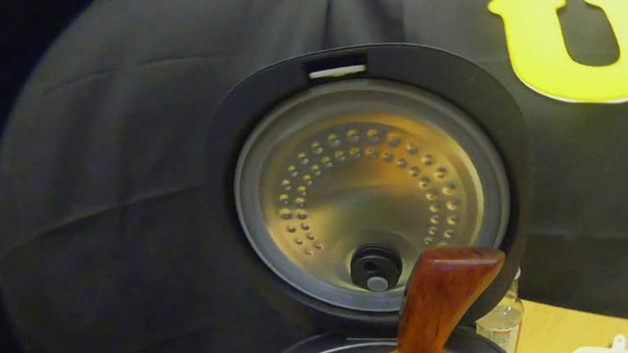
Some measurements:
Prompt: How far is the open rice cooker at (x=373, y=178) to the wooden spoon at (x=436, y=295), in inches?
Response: 4.3 in

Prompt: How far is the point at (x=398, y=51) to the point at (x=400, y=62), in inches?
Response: 0.3 in

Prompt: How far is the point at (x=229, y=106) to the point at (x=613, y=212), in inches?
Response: 22.7 in

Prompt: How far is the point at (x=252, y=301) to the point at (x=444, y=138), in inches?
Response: 35.3 in

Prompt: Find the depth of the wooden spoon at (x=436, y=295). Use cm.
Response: 8.1 cm

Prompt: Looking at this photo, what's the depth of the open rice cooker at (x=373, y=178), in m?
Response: 0.182 m

